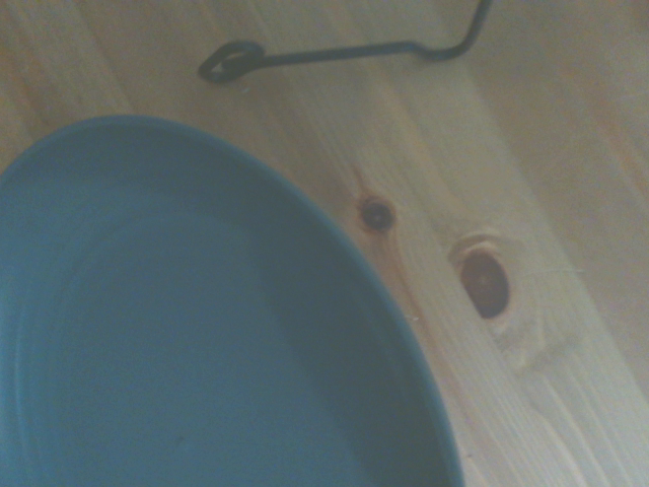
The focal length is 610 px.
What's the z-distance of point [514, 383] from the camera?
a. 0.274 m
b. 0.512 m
a.
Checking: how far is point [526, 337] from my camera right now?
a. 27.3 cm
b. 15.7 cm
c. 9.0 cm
a.
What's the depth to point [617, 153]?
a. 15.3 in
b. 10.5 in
b.
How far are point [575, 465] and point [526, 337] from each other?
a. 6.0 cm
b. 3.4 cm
a.
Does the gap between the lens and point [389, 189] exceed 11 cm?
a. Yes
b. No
a.
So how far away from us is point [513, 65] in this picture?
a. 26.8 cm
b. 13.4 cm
a.
